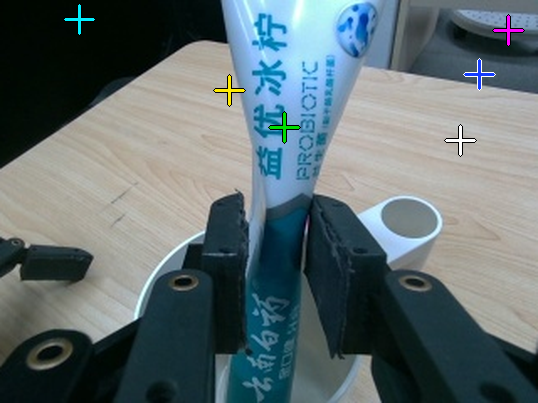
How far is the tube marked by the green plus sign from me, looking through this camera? 8.3 cm
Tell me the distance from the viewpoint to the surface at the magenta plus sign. 150.0 cm
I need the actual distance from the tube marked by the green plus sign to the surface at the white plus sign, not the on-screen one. 27.8 cm
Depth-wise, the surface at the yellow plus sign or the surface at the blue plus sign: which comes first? The surface at the yellow plus sign
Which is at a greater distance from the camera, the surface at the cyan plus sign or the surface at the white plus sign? The surface at the cyan plus sign
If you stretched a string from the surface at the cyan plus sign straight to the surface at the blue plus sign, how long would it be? 151.9 cm
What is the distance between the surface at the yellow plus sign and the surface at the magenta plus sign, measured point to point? 157.2 cm
